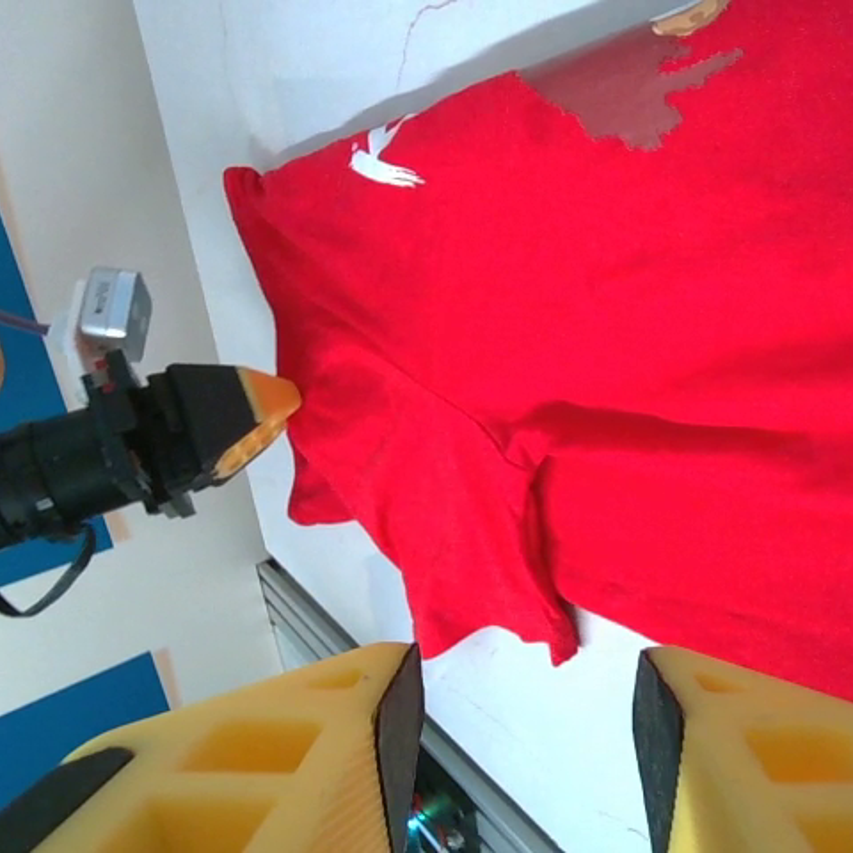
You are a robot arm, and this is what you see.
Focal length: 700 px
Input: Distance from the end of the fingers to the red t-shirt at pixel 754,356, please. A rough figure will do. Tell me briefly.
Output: Something like 12cm.
